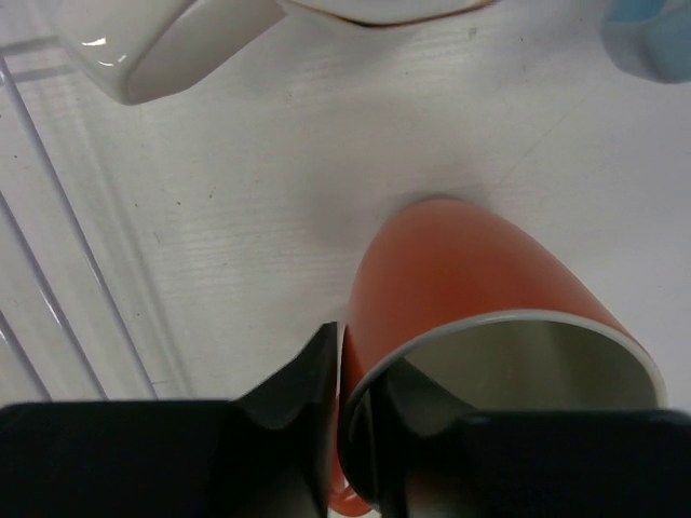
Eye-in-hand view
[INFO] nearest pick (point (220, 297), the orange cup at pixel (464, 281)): orange cup at pixel (464, 281)
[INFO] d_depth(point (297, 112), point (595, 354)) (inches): 1.9
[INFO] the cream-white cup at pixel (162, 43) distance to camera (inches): 3.2
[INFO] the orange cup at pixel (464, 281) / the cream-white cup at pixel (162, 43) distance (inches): 3.2
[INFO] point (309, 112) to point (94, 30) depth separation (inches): 3.9
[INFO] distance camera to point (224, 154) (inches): 7.1
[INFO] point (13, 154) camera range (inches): 7.1
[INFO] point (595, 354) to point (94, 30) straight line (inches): 5.7
